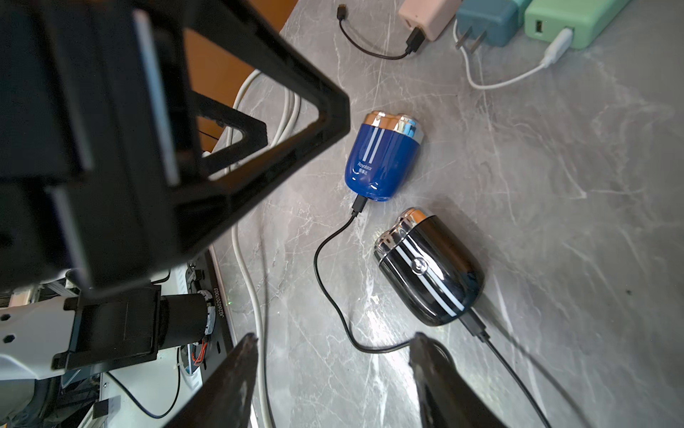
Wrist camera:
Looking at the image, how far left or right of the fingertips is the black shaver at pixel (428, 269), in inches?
right by 2.4 in

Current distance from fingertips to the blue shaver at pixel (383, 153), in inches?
roughly 5.6 in

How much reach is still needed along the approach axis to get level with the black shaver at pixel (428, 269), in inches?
roughly 2.4 in

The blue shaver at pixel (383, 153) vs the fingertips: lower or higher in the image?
higher

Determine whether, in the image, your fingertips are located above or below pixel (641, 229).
below

